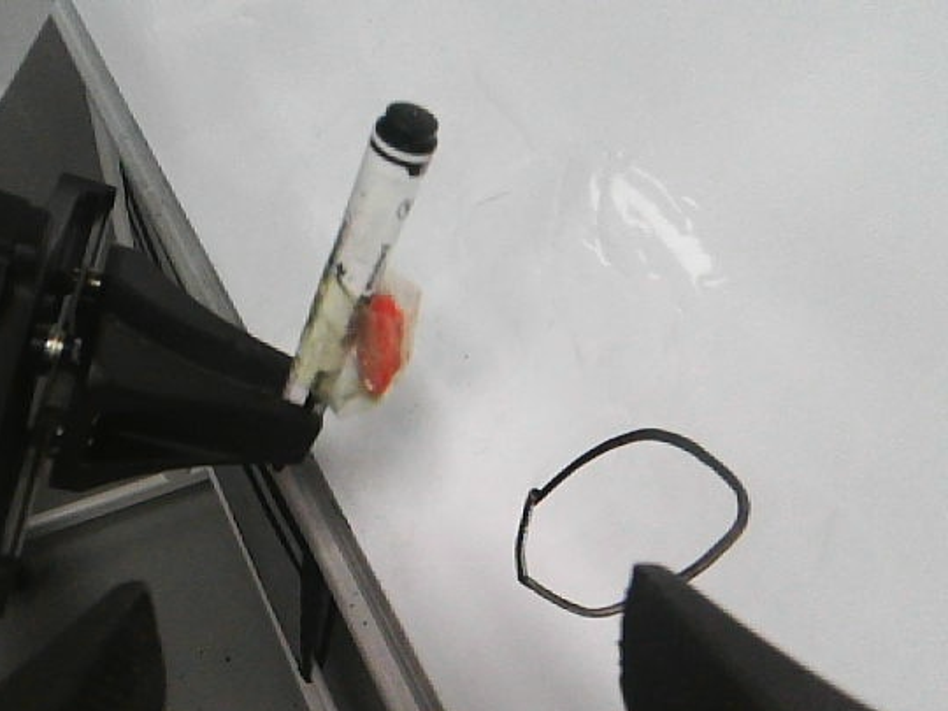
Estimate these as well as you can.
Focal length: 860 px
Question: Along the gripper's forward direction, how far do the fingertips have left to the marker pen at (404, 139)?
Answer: 9.9 cm

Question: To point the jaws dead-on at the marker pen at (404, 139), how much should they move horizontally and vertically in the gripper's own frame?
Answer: right: 0.3 cm; up: 5.9 cm

